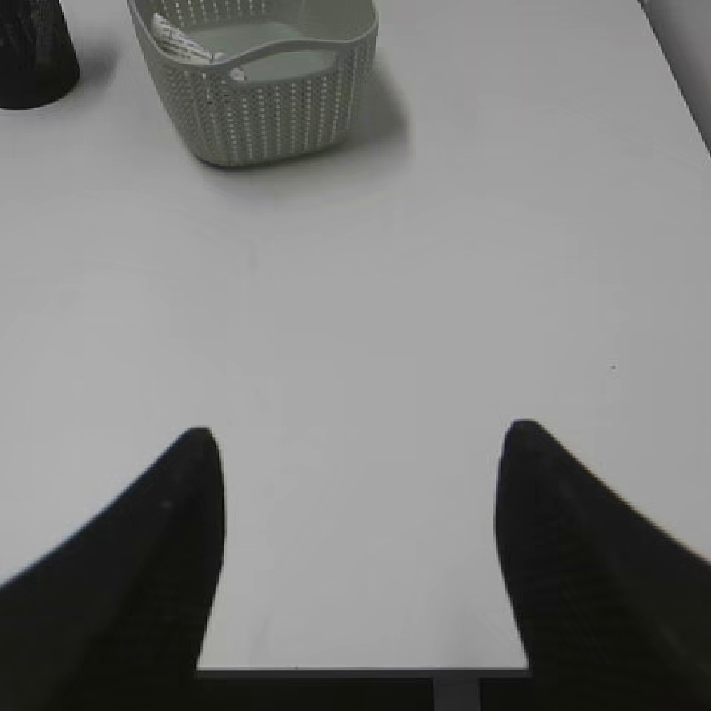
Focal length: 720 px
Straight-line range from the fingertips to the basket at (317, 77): 37.4 cm.
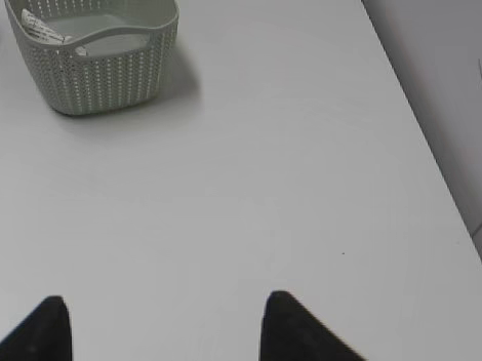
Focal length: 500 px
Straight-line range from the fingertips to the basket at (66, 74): 37.4 cm.
